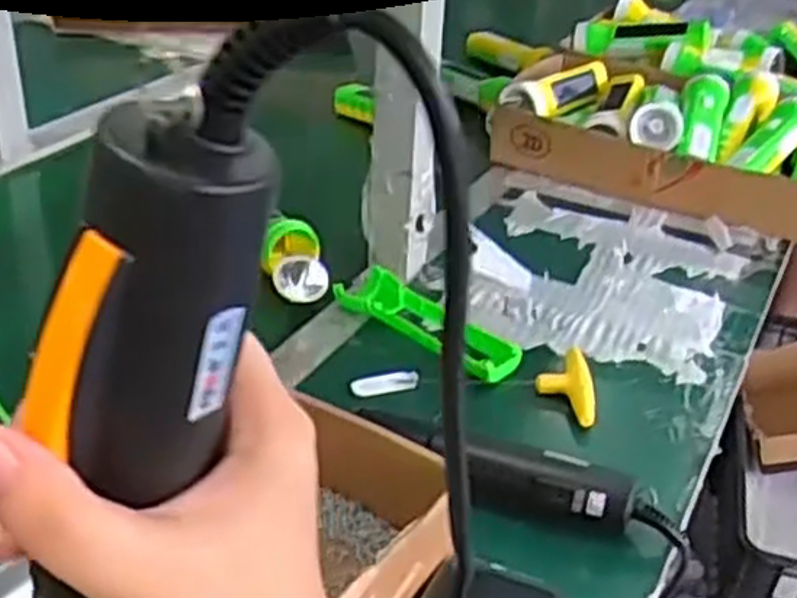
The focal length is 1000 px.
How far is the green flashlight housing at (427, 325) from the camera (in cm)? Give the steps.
Opposite edges: (337, 283), (508, 377)
Real span ≈ 15.7 cm
Span in the image = √((508 − 337)² + (377 − 283)²) = 195 px
Distance = focal length × real span ÷ span in the image = 1000 × 15.7 ÷ 195 = 80.5 cm
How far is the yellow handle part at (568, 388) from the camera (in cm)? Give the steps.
Opposite edges: (539, 374), (592, 427)
Real span ≈ 5.7 cm
Span in the image = √((592 − 539)² + (427 − 374)²) = 75 px
Distance = focal length × real span ÷ span in the image = 1000 × 5.7 ÷ 75 = 76.0 cm
